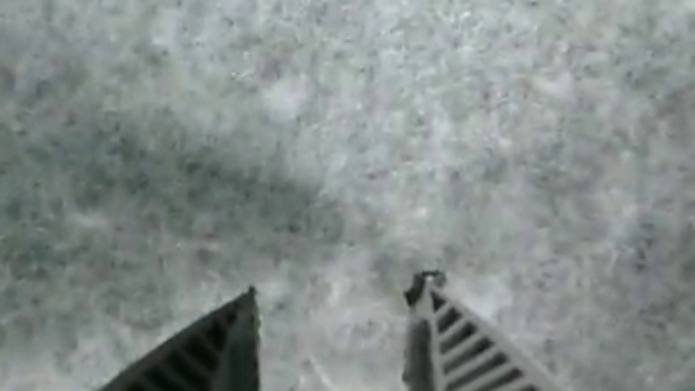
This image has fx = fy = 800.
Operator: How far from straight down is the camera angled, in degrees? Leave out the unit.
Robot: 12
